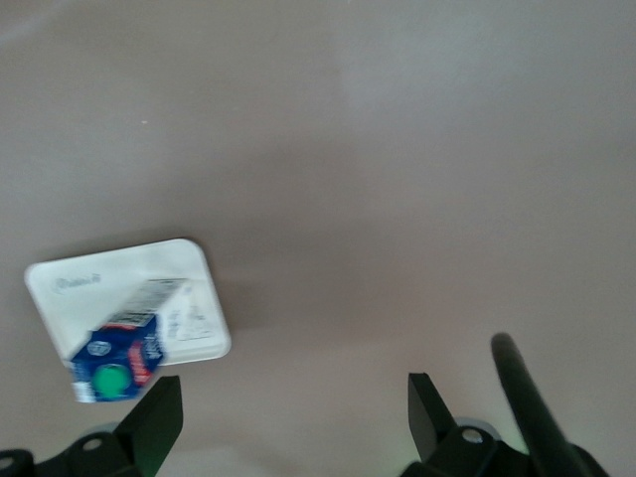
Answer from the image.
* **d(the surface at (263,136), the surface at (500,101)):** 12.9 inches
* **the surface at (528,115) distance from the surface at (390,321):** 14.3 inches
* **depth difference (the surface at (353,383) farther than the surface at (263,136)):** 5.0 inches
* **distance the surface at (353,383) to the surface at (47,318):** 21.4 inches
* **distance to the surface at (390,321) minus distance to the surface at (500,101):** 4.6 inches
* **greater camera distance (the surface at (528,115), the surface at (47,318)):** The surface at (47,318)
* **estimated depth of the surface at (549,277):** 23.2 inches
